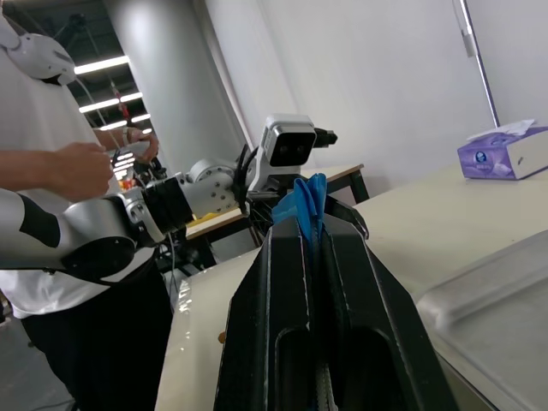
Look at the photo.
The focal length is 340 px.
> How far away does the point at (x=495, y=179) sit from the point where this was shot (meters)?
0.585 m
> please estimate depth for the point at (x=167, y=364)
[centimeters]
38.8 cm
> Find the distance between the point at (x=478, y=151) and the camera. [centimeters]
59.5 cm
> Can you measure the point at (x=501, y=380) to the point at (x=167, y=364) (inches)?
13.1 in
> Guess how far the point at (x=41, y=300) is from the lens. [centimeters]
61.2 cm
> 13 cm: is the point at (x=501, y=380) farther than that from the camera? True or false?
true
